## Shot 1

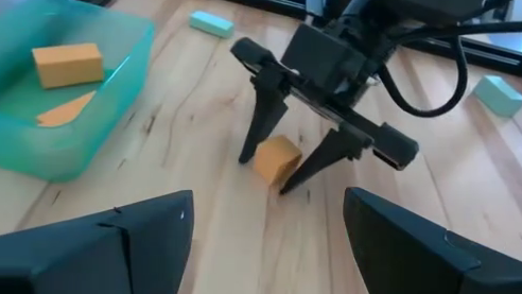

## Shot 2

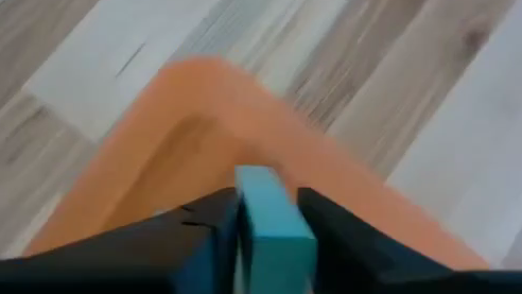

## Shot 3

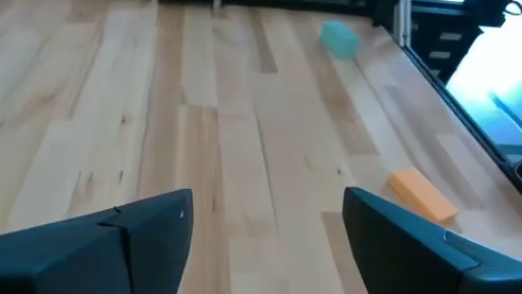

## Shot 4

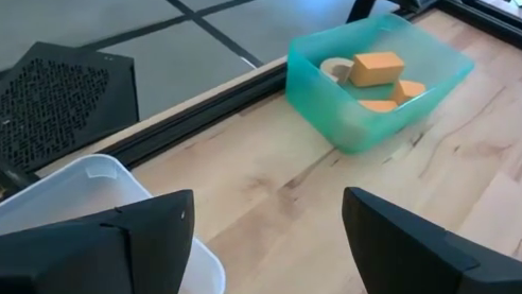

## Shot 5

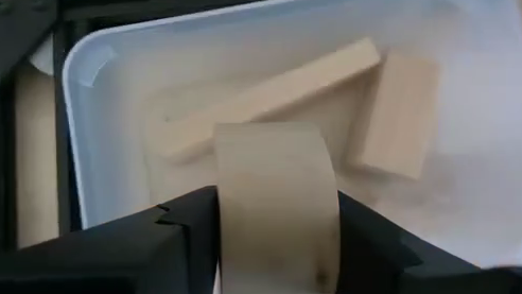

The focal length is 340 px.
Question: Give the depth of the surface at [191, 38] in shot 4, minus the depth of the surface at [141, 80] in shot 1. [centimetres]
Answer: 155.4

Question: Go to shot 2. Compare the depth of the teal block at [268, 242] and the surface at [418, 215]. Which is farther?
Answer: surface at [418, 215]

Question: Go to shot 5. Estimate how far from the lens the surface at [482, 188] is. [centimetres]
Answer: 20.9

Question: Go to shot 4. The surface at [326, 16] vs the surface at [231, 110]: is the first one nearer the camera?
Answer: no

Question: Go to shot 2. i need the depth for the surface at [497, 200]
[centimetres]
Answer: 22.0

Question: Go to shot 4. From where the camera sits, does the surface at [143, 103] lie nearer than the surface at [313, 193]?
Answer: no

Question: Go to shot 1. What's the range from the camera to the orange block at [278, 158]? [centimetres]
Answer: 30.2

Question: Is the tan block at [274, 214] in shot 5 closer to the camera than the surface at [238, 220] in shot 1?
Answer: yes

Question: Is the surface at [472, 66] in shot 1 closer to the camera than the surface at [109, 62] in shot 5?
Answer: no

